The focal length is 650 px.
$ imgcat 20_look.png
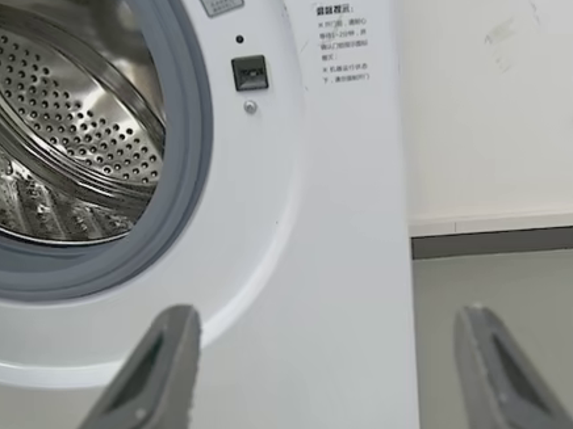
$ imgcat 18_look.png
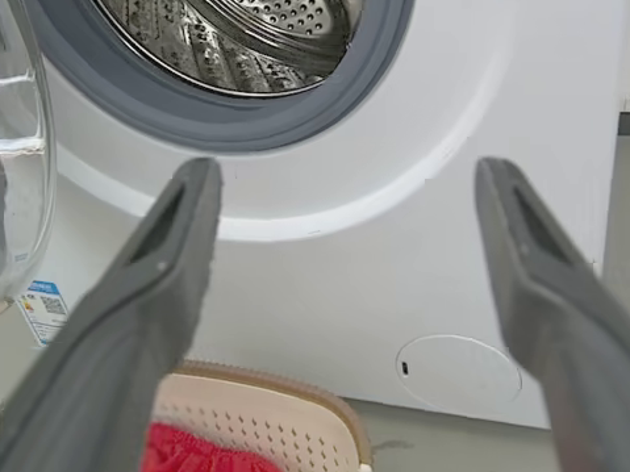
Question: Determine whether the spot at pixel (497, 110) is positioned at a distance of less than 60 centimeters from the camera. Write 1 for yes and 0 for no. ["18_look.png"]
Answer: 1

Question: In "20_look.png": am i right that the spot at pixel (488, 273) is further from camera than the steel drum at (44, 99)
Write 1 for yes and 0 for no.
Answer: 1

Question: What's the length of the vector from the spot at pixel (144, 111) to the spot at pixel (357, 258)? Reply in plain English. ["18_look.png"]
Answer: Roughly 22.3 centimeters in a straight line.

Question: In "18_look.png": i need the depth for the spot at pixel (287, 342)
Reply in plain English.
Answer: It's 66.4 centimeters away.

